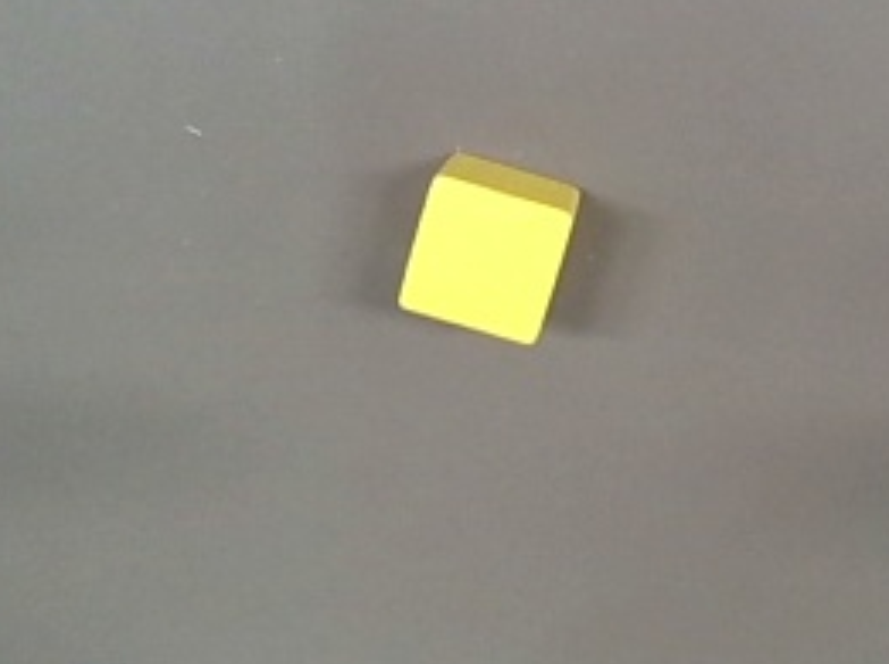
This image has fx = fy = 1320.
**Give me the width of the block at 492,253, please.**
~5.2 cm.

